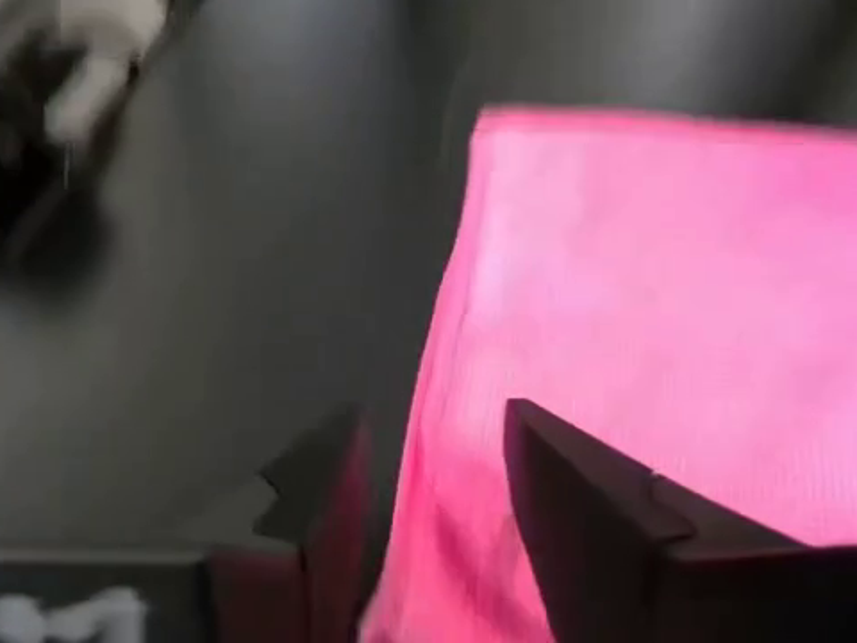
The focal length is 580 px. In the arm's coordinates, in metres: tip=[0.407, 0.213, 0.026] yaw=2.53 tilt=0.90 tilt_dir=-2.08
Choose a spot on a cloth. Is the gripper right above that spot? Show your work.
Cloth: pixel (693, 292)
Spot straight below the gripper: (442, 473)
Gap right in the picture ≈ 0.067 m
Gap up in the picture ≈ 0.043 m
Picture right, in the arm's axes = (cos(yaw), sin(yaw)) = (cos(2.53), sin(2.53)) = (-0.819, 0.574)
Picture up, in the arm's axes = (-sin(yaw), cos(yaw)) = (-0.574, -0.819)
Move = gap right * picture right + gap up * picture up = 0.067 * (-0.819, 0.574) + 0.043 * (-0.574, -0.819) = (-0.080, 0.003) m
Target = tip + move = (0.407, 0.213) + (-0.080, 0.003) = (0.327, 0.216) m
Distance to move = sqrt((-0.080)^2 + 0.003^2) = 0.080 m
Lined up (within 0.02 m)? 0.080 >= 0.02, so no
